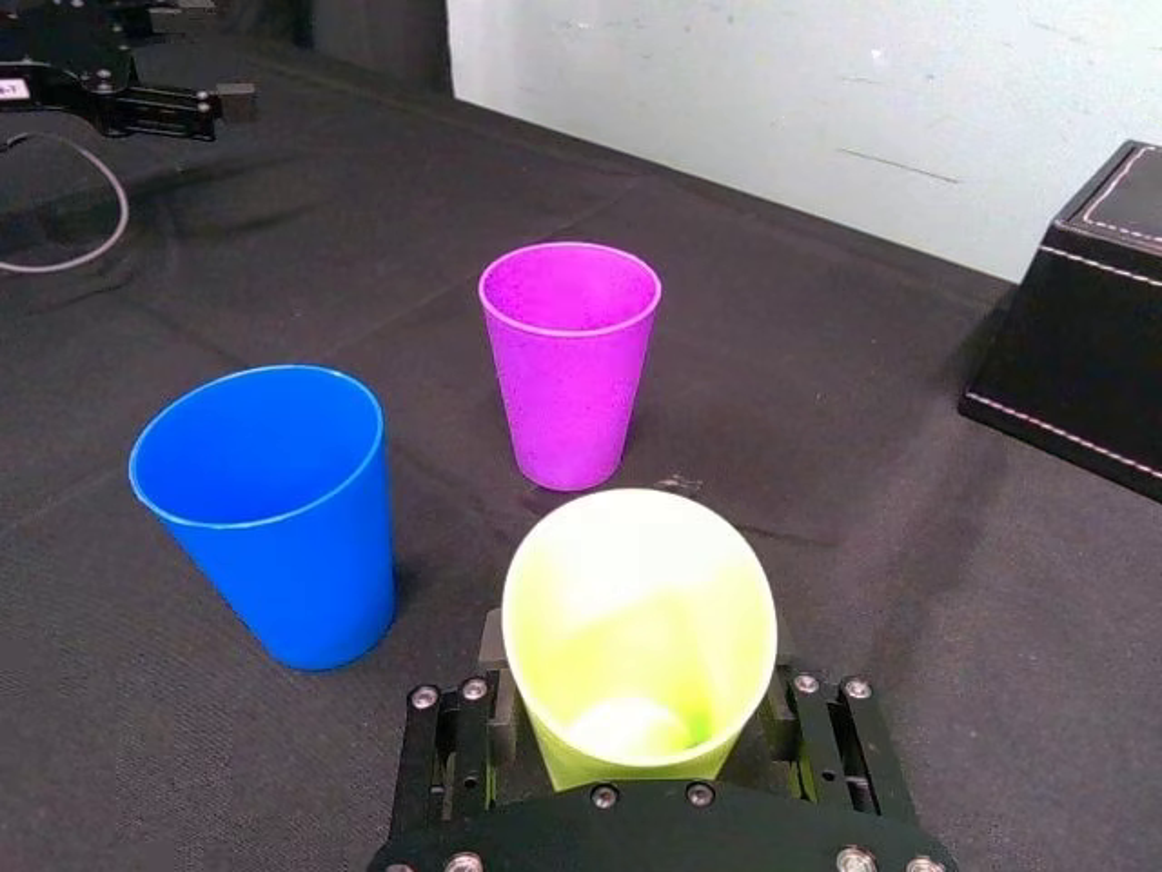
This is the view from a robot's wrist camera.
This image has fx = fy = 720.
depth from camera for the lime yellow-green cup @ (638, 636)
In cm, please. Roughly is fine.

I'd estimate 19 centimetres.

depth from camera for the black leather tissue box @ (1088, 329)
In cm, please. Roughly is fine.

I'd estimate 28 centimetres.

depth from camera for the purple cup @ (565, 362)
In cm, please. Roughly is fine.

I'd estimate 23 centimetres.

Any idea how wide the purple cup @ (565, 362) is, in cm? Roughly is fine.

Approximately 5 centimetres.

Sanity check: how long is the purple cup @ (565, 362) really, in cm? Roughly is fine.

My estimate is 9 centimetres.

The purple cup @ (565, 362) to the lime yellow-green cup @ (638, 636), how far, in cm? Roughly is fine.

About 9 centimetres.

